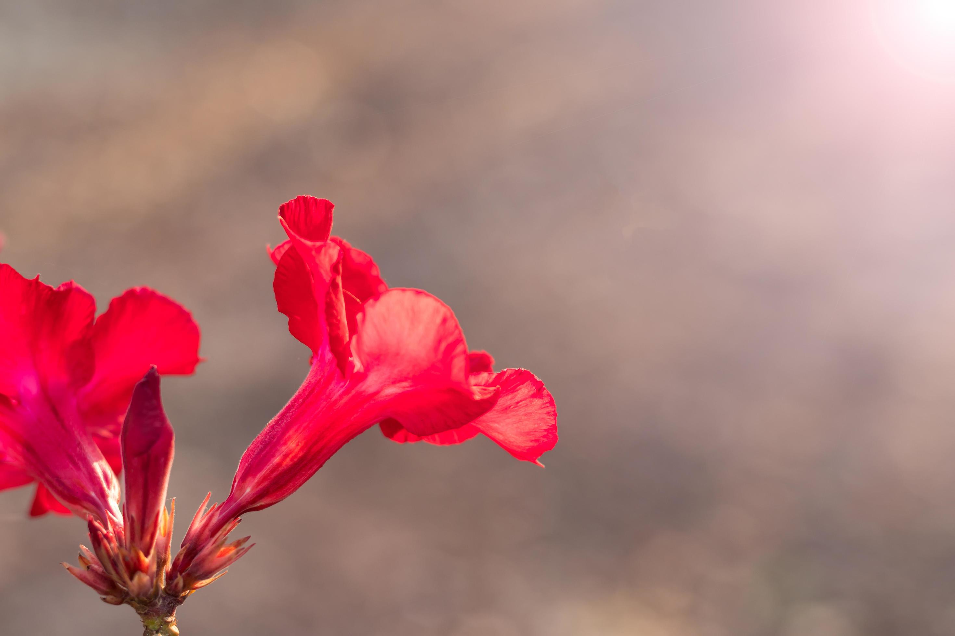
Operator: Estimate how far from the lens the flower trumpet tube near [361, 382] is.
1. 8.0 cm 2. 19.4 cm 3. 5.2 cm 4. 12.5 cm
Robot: 4
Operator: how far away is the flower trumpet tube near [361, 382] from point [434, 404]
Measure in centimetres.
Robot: 1.1 cm.
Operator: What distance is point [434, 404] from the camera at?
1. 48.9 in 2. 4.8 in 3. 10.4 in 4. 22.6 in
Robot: 2
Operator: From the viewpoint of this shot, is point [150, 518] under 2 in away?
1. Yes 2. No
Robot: 2
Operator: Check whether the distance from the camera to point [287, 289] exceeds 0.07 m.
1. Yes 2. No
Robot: 1
